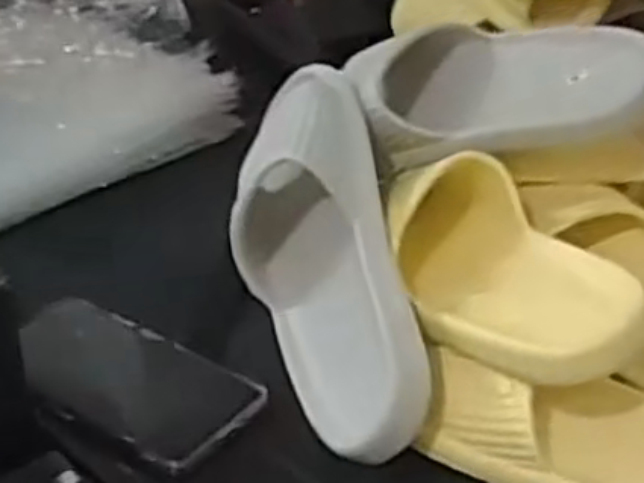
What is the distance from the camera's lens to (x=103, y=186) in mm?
770

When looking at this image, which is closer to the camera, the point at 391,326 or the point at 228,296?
the point at 391,326

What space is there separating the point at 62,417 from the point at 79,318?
0.087 meters

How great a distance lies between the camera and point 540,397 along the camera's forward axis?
1.832 ft

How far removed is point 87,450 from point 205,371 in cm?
8.8

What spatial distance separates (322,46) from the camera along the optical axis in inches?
36.25

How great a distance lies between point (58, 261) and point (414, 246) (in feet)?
0.822

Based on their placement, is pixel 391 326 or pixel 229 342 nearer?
pixel 391 326

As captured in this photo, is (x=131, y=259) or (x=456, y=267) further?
(x=131, y=259)

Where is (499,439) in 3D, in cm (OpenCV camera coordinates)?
(9.2, 10.4, 51.0)

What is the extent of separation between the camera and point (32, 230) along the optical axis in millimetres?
702

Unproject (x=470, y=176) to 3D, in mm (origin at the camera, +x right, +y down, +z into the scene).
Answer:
(88, -39, 586)

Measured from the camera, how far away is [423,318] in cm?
53.8

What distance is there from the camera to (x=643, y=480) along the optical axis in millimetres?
508

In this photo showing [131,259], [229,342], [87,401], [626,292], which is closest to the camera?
[626,292]

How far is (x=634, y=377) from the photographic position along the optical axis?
580mm

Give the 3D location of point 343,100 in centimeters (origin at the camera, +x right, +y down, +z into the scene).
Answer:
(1.3, -8.7, 60.4)

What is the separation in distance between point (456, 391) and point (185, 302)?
0.676ft

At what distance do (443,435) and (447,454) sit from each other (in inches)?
0.42

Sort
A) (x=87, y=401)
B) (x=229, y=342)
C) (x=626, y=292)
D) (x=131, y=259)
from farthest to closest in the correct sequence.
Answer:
(x=131, y=259) > (x=229, y=342) > (x=87, y=401) > (x=626, y=292)

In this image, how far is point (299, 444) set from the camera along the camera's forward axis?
0.522 m

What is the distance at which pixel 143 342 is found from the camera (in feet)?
1.895

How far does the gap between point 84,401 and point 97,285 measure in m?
0.126
